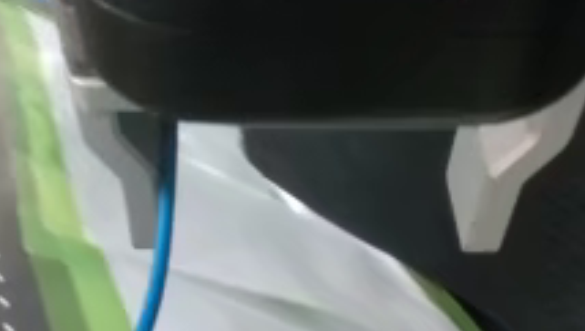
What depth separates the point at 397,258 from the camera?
83.2cm

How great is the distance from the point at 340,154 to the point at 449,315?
19.5cm

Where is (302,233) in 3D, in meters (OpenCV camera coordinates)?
(0.009, 0.064, 0.773)

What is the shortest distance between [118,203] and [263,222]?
19.5 cm

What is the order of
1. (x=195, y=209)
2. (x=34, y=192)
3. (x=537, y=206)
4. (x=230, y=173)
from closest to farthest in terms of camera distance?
(x=34, y=192)
(x=195, y=209)
(x=537, y=206)
(x=230, y=173)

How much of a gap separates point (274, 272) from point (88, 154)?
166 millimetres

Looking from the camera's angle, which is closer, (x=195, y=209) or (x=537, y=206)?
(x=195, y=209)

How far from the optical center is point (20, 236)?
1.513ft

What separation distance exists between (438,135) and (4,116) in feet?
1.357

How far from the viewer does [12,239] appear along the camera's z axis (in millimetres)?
455

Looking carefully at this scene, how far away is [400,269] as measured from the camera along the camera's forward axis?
81.6cm

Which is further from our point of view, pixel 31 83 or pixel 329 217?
pixel 329 217

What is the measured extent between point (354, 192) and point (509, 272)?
0.168 metres

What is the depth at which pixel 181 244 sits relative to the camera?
576mm

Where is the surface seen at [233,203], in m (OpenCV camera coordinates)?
(-0.052, 0.034, 0.735)

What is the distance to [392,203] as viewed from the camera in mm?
830

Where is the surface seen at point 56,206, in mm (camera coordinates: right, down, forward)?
(-148, 26, 514)

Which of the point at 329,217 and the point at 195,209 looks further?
the point at 329,217

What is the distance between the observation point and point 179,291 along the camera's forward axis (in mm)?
513

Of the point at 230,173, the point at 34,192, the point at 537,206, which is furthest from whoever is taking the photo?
the point at 230,173

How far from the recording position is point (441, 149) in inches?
31.90

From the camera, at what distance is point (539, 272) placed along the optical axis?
76.8 cm

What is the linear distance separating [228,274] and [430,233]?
0.998ft
